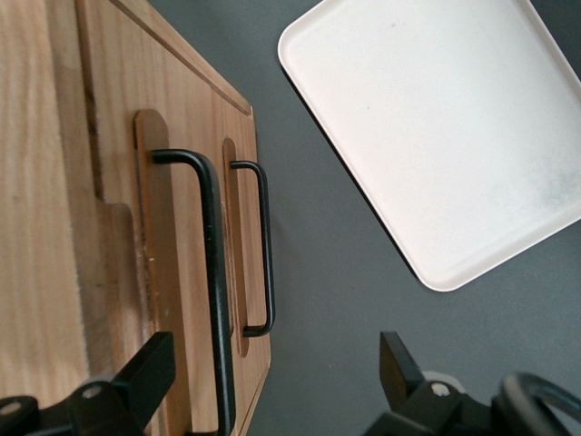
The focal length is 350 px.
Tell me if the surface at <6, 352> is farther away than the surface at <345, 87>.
No.

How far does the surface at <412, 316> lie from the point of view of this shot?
44.8 centimeters.

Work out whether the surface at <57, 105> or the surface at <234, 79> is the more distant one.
The surface at <234, 79>.

